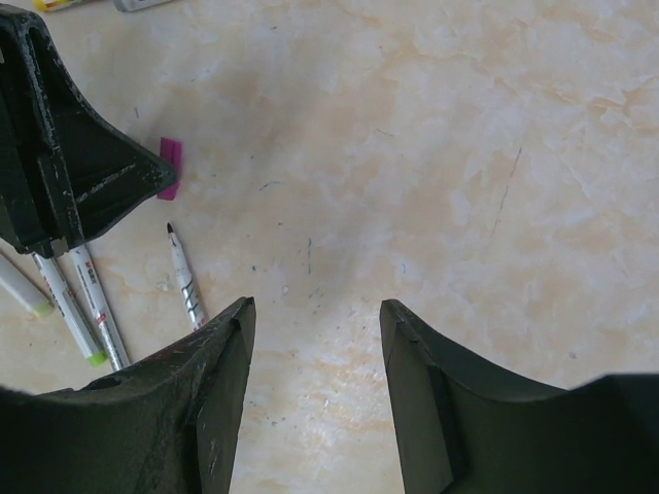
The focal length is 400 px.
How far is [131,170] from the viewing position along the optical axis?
0.22m

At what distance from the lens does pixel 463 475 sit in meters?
0.07

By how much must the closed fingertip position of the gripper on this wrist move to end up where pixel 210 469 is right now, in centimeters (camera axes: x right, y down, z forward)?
(-2.3, 2.9, -6.0)

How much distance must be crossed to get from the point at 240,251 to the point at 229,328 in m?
0.17

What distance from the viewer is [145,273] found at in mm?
275

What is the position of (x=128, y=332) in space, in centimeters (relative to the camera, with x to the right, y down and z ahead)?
(-13.8, 5.7, 27.5)

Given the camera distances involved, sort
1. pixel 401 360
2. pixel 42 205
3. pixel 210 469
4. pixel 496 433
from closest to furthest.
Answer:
1. pixel 496 433
2. pixel 210 469
3. pixel 401 360
4. pixel 42 205

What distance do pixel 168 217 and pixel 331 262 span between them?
4.55 inches

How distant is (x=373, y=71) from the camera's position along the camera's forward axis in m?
0.28

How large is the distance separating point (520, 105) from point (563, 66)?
1.69 inches

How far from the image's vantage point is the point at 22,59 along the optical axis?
14.7cm

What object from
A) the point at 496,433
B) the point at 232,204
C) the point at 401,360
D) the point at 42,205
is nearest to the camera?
the point at 496,433

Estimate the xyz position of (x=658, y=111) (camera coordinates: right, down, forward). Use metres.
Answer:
(0.239, -0.101, 0.290)

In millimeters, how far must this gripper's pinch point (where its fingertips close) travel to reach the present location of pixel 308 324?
136

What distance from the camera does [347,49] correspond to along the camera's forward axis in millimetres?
279

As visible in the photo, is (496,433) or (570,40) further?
(570,40)

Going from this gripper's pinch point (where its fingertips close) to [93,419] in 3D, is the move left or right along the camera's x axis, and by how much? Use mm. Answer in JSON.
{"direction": "left", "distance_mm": 23}

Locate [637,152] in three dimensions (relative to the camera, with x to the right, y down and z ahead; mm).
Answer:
(224, -71, 289)

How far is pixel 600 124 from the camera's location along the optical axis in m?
0.29

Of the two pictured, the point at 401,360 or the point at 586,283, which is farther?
the point at 586,283

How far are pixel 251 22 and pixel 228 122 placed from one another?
72mm

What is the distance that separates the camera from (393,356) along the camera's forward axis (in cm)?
12.4

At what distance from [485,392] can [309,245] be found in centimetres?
21.9

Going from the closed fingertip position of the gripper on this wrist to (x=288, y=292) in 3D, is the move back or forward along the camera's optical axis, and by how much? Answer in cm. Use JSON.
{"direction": "forward", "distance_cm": 13.1}

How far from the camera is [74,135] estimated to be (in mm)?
186

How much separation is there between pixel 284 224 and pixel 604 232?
23.1cm

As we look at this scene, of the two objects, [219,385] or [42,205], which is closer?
[219,385]
